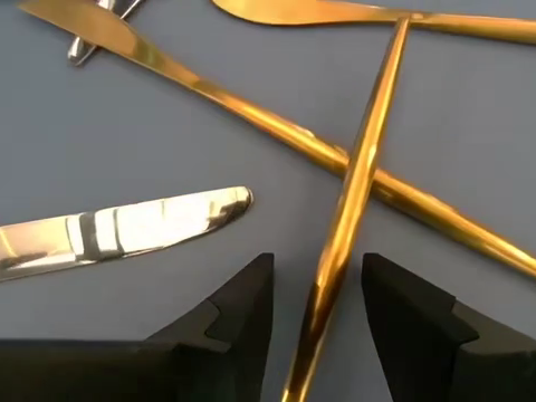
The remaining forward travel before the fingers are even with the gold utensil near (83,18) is 1.9 in.
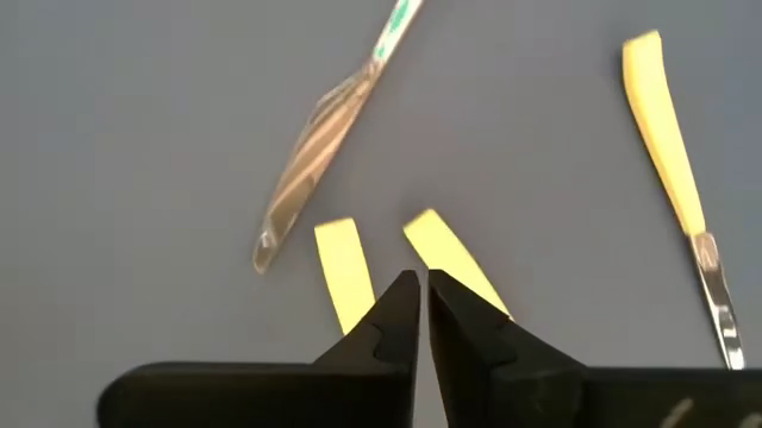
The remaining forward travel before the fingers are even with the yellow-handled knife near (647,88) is 4.6 in.
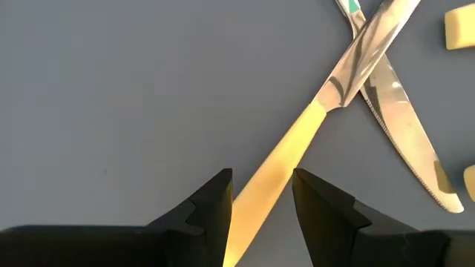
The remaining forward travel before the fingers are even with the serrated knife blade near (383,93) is 0.8 in.
